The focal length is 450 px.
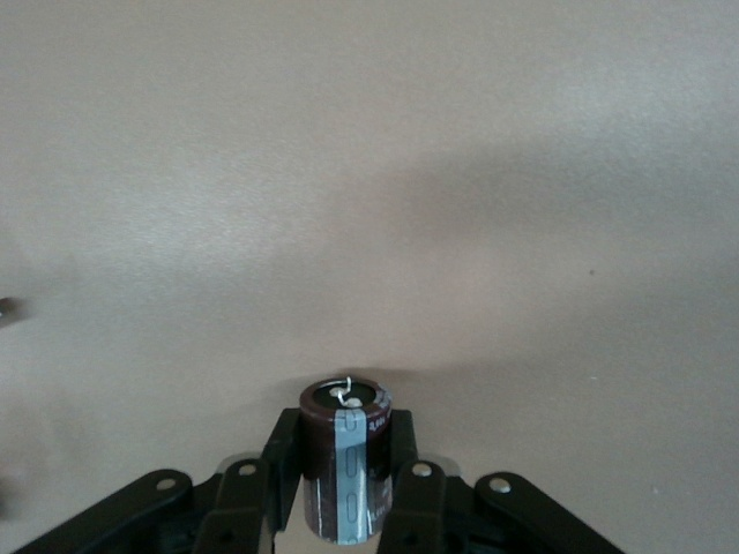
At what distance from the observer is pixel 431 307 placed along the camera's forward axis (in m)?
0.166

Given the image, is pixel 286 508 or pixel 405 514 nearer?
pixel 405 514

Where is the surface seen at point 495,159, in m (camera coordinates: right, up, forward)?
(0.043, 0.043, 0.156)

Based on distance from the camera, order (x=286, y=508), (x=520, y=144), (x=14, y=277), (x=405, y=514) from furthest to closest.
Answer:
(x=14, y=277) → (x=520, y=144) → (x=286, y=508) → (x=405, y=514)

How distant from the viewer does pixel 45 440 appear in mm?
188

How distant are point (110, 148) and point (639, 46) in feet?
0.620

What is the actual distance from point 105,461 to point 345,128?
0.169 meters

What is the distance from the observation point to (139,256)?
17.2 cm

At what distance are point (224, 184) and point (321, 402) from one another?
0.086m

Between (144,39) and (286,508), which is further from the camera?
(144,39)

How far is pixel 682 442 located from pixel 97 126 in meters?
0.249

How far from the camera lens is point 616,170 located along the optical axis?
15.3cm

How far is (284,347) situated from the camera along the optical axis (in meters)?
0.173

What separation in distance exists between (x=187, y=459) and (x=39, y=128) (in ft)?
0.463

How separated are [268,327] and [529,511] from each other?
0.361ft

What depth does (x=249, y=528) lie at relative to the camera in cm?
8.8

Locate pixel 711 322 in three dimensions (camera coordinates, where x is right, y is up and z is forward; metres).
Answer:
(0.122, -0.015, 0.159)

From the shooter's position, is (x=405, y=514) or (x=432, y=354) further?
(x=432, y=354)

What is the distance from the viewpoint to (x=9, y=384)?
0.607ft

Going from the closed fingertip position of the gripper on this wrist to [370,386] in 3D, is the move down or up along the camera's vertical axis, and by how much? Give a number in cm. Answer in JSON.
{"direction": "up", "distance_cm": 2.6}

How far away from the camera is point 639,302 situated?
0.160 m

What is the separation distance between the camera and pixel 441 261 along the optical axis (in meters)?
0.163

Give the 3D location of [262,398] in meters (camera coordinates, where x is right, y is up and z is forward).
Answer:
(-0.044, -0.046, 0.177)

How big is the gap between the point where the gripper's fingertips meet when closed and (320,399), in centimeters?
2.8

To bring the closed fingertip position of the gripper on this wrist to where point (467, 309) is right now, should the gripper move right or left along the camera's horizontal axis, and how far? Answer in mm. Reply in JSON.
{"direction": "right", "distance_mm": 45}

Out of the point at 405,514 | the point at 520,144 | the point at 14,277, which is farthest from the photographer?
the point at 14,277

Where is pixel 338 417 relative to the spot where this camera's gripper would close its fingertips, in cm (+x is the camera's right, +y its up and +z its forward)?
(0.0, 2.1, -2.8)
